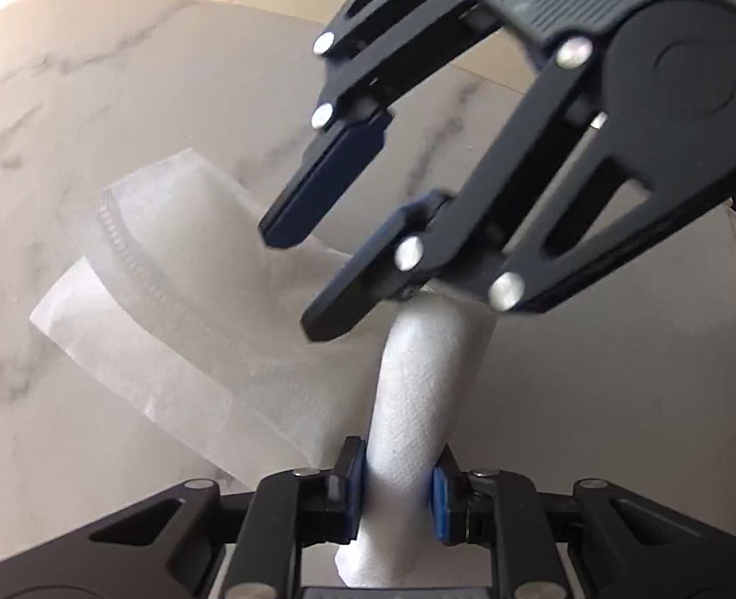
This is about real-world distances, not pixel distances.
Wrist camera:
The vector from pixel column 401, row 401 to pixel column 529, row 582 has a length of 7 cm.
The vector from pixel column 593, row 345 to pixel column 652, row 522 has a length of 17 cm.
The vector from pixel column 619, row 449 to pixel column 720, row 404 has a length of 8 cm.
